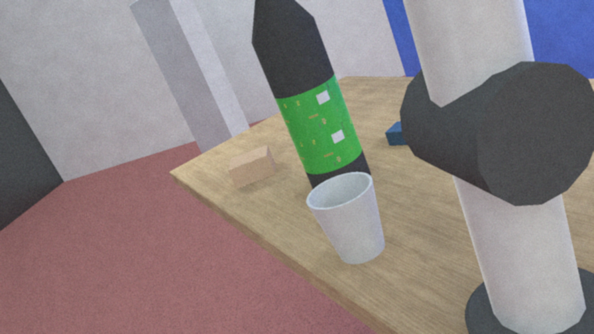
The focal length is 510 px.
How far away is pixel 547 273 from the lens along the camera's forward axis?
12.35 inches

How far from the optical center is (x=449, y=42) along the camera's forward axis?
267 mm

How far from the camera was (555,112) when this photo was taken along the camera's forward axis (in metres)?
0.268

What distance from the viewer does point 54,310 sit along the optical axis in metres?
2.267

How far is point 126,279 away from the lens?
2266 mm

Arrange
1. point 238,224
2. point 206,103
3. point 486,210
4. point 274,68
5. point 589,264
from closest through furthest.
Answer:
point 486,210, point 589,264, point 274,68, point 238,224, point 206,103

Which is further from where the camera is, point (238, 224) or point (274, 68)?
point (238, 224)

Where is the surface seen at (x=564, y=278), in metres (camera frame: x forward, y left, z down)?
(0.319, -0.167, 0.069)

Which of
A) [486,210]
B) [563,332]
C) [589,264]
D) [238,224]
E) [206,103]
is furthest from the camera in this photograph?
[206,103]

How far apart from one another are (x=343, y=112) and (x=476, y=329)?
14.96 inches

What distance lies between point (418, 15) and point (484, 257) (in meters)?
0.162

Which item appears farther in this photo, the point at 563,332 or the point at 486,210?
the point at 563,332

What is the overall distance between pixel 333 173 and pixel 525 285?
392 millimetres

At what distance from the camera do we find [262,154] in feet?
2.873

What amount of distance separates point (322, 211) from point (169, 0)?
2174 mm

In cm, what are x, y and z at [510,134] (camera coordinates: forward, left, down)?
(26.3, -11.0, -1.7)

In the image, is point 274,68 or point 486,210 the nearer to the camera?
point 486,210

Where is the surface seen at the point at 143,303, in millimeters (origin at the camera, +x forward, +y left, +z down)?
(2021, 608, 540)

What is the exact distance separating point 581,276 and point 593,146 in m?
0.131

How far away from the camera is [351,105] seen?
106.3 centimetres

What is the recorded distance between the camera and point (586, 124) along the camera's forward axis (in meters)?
0.276

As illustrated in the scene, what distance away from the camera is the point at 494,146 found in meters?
0.263

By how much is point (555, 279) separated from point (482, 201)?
0.071 m
